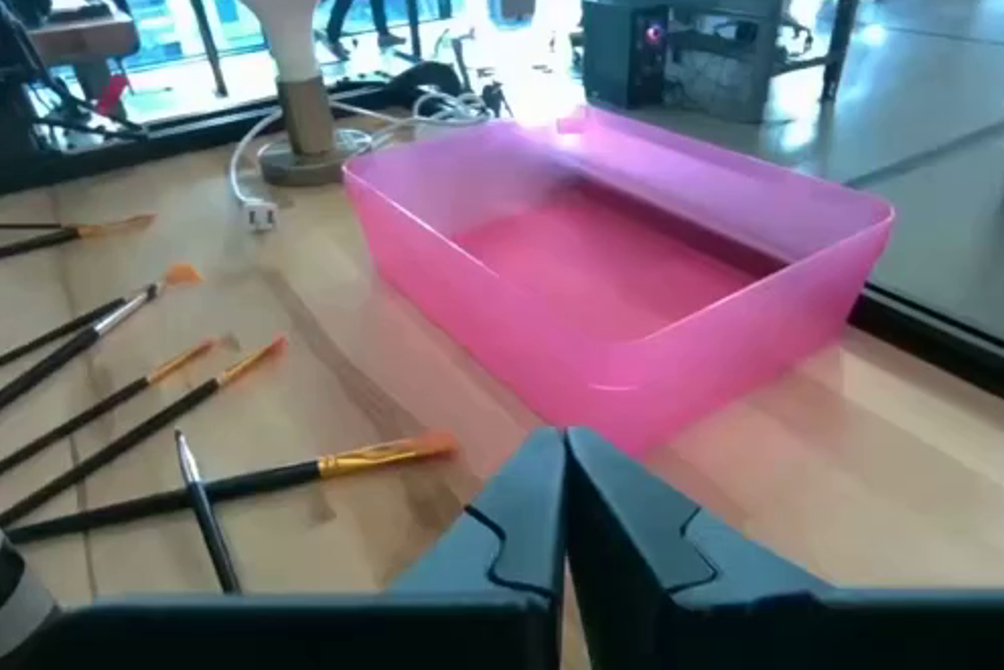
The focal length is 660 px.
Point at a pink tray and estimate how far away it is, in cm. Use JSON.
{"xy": [617, 273], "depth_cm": 40.6}
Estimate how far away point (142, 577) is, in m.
0.242
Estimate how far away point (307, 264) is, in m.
0.438
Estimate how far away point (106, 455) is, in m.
0.295
